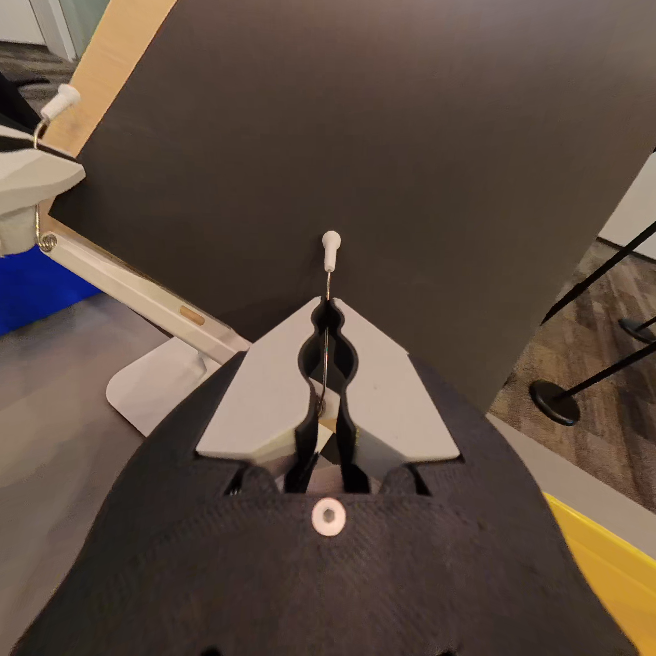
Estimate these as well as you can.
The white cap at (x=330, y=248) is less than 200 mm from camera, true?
Yes
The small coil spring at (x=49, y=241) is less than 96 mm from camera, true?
No
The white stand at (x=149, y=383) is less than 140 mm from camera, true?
No
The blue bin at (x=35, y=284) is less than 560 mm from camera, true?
Yes
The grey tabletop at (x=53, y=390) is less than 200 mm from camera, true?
No
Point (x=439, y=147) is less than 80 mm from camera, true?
No
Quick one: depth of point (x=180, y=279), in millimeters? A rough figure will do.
Around 170 mm
